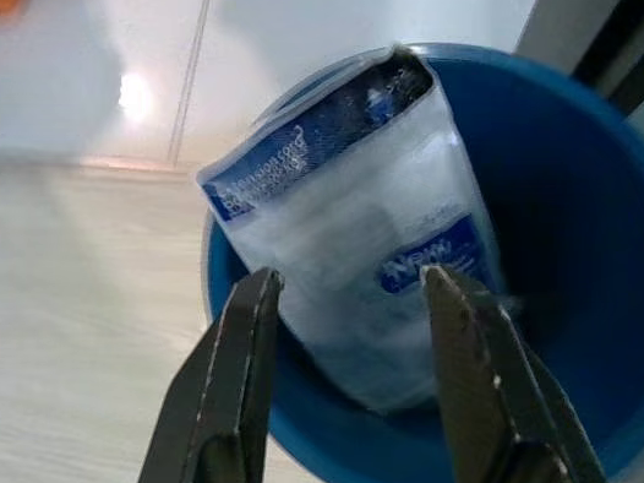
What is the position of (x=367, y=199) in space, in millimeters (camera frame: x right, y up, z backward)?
(32, 30, -349)

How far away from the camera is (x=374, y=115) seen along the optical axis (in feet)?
1.05

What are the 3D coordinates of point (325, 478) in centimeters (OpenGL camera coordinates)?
(0.2, -12.4, -26.2)

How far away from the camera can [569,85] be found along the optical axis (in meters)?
0.31

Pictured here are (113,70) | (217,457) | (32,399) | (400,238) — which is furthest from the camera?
(113,70)

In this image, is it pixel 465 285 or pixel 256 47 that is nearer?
pixel 465 285

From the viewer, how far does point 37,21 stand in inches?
29.66

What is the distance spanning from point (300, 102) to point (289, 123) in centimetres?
1.7

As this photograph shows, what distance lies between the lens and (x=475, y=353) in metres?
0.08

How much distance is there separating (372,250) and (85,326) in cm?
41.5

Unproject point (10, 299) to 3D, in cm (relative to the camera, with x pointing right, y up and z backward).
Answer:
(-39.7, -7.4, -63.0)

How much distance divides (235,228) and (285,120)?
7.6cm

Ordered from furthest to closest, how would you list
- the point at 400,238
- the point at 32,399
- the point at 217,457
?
1. the point at 32,399
2. the point at 400,238
3. the point at 217,457

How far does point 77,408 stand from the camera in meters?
0.59

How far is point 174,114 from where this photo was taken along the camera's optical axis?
679 millimetres

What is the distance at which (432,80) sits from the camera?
327 mm

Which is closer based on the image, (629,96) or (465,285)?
(465,285)

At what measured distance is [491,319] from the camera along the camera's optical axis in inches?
3.24

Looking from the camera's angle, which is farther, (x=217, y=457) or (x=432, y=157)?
(x=432, y=157)

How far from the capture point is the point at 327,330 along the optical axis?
1.336ft

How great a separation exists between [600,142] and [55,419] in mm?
624

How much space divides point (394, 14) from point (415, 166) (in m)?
0.43

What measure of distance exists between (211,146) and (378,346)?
0.37 m
